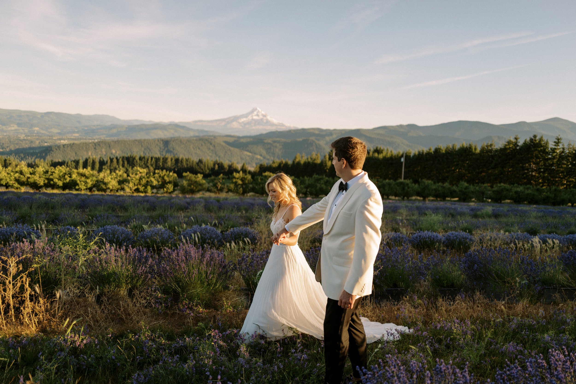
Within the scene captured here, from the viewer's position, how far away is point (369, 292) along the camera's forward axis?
230cm

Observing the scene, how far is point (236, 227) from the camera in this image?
8320 millimetres

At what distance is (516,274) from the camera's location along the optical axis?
16.1 ft

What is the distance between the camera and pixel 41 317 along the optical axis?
3463mm

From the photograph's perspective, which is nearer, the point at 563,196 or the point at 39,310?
the point at 39,310

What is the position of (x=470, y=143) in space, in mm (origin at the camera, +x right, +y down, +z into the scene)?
(24905, -6670, 42125)

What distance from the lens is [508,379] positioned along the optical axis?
2.59 m

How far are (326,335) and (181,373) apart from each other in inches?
48.4

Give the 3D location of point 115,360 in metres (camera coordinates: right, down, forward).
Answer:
(-1.55, 1.51, 2.78)

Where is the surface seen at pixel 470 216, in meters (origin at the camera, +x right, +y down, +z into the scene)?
(8.18, 1.12, 13.85)

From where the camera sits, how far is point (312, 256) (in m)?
5.51

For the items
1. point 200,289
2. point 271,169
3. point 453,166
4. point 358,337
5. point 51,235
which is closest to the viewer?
point 358,337

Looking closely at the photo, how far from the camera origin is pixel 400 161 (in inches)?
1882

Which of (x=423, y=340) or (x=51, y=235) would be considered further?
(x=51, y=235)

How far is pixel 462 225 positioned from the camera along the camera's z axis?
32.8 feet

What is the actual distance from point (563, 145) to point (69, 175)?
5549 centimetres

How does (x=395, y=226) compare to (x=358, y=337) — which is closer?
(x=358, y=337)

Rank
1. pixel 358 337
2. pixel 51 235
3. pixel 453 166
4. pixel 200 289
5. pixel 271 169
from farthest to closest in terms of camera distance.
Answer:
pixel 271 169, pixel 453 166, pixel 51 235, pixel 200 289, pixel 358 337

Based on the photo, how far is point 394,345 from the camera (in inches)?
120

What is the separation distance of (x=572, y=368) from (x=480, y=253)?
3606mm

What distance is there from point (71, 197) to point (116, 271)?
14.2 metres

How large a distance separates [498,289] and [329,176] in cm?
4875

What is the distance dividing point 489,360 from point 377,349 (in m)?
1.00
